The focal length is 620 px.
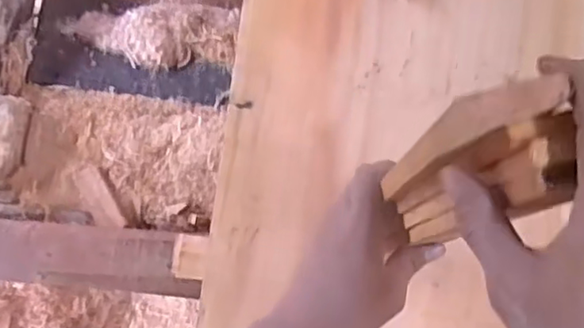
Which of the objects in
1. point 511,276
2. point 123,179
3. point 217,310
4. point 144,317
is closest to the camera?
point 511,276

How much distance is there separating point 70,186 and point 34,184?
0.128 feet

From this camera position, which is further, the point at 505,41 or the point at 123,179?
the point at 123,179

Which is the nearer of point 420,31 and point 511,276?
point 511,276

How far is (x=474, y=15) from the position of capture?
25.08 inches

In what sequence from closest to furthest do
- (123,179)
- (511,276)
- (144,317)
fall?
(511,276)
(123,179)
(144,317)

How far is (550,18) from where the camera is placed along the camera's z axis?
0.651m

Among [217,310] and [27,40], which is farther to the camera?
[27,40]

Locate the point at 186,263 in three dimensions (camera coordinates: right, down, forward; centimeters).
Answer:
(-10.3, 9.9, 62.2)

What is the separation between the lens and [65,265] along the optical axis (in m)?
0.637

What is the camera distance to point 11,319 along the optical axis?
1113 millimetres

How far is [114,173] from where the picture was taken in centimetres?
71.1

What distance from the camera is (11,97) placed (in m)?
0.716

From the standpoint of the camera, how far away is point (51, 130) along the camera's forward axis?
0.728 meters

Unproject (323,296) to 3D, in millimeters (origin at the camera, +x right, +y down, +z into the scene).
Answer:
(21, 88, 404)

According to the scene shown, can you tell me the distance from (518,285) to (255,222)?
14.91 inches

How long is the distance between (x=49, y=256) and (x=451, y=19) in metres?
0.469

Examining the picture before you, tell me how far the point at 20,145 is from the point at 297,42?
1.063ft

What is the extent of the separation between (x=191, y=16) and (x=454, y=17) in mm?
316

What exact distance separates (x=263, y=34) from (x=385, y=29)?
124mm

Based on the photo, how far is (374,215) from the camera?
1.325 ft

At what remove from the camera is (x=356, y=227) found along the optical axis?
40.7cm

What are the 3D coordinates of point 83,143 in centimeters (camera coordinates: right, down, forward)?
(-22.9, -2.1, 72.7)
